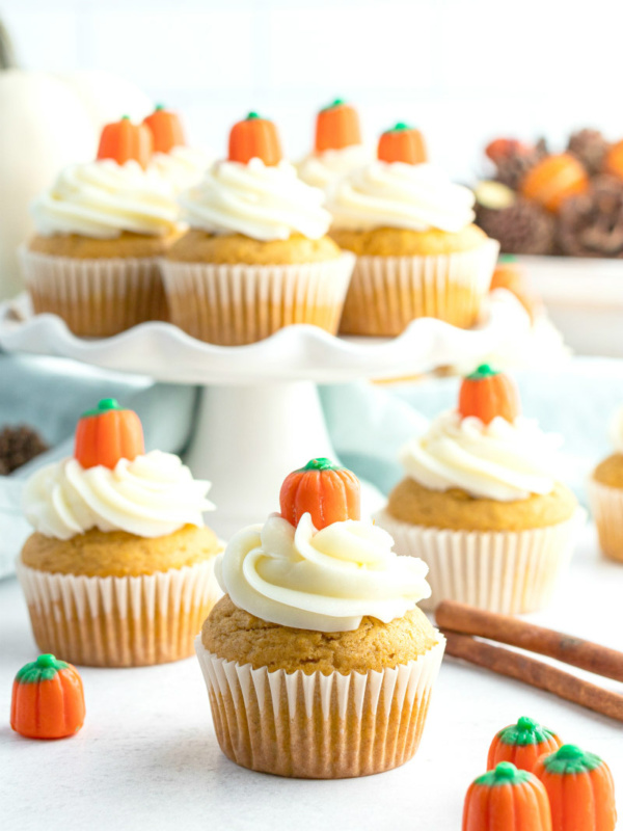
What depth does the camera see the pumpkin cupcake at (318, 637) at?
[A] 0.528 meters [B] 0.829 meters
[A]
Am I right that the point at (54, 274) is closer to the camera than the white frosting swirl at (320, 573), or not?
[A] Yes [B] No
[B]
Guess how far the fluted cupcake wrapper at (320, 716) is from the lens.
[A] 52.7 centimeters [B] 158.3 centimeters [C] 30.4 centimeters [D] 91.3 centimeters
[A]
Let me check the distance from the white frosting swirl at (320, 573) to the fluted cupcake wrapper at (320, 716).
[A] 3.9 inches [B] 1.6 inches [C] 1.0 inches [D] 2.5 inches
[B]
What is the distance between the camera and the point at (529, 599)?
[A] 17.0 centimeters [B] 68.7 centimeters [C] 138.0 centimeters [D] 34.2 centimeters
[B]
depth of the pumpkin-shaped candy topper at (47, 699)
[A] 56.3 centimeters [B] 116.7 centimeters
[A]
